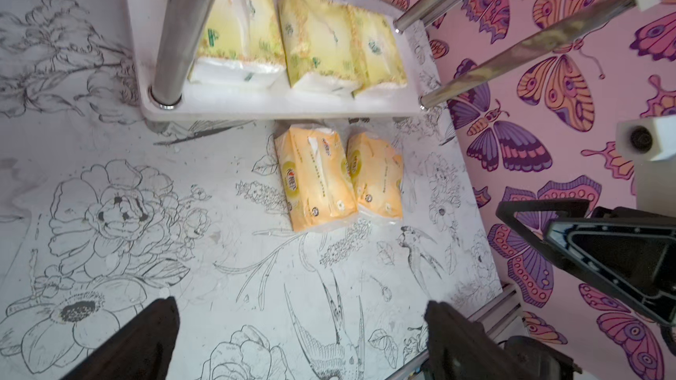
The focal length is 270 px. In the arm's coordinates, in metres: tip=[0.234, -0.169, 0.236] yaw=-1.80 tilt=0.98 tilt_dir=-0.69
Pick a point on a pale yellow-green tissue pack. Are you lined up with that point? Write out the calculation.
Pale yellow-green tissue pack: at (240, 50)
Where the gripper would land if it went straight down: (181, 290)
Offset right in the image ≈ 0.002 m
Offset up in the image ≈ 0.203 m
Image right, in the arm's axes = (cos(yaw), sin(yaw)) = (cos(-1.80), sin(-1.80)) = (-0.227, -0.974)
Image up, in the arm's axes = (-sin(yaw), cos(yaw)) = (0.974, -0.227)
Move = offset right · image right + offset up · image up = 0.002 · (-0.227, -0.974) + 0.203 · (0.974, -0.227) = (0.197, -0.048) m
Goal = tip + move = (0.234, -0.169) + (0.197, -0.048) = (0.431, -0.217) m
Distance to move = √(0.197² + (-0.048)²) = 0.203 m
Lined up (within 0.02 m)? 0.203 ≥ 0.02, so no
